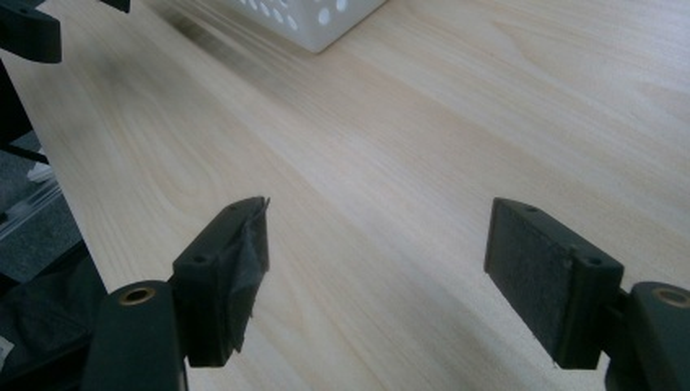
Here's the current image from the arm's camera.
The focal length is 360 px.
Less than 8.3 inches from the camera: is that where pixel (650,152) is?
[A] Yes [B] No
[A] Yes
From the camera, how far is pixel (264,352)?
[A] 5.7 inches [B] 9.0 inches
[A] 5.7 inches
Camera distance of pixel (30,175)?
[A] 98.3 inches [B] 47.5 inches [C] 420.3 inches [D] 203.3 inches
[B] 47.5 inches
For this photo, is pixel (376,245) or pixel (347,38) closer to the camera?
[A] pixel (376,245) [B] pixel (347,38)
[A] pixel (376,245)
